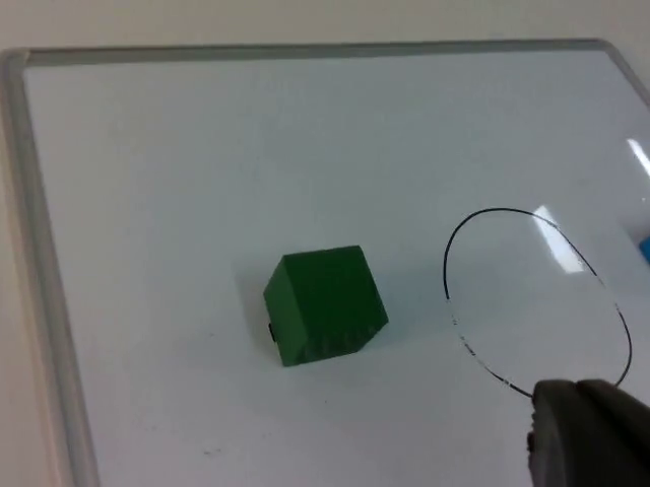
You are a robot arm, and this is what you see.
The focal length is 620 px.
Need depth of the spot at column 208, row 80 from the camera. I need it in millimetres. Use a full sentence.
From where the picture was taken, the spot at column 208, row 80 is about 466 mm away.
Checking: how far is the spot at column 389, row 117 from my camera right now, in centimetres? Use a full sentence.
The spot at column 389, row 117 sits 50.2 cm from the camera.
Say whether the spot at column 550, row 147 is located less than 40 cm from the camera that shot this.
no
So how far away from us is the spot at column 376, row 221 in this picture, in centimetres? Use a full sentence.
Relative to the camera, the spot at column 376, row 221 sits at a depth of 44.1 cm.
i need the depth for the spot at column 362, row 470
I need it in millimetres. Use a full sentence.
The z-distance from the camera to the spot at column 362, row 470 is 346 mm.
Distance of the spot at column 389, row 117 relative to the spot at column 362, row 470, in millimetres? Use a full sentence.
A string stretched from the spot at column 362, row 470 to the spot at column 389, row 117 would measure 280 mm.
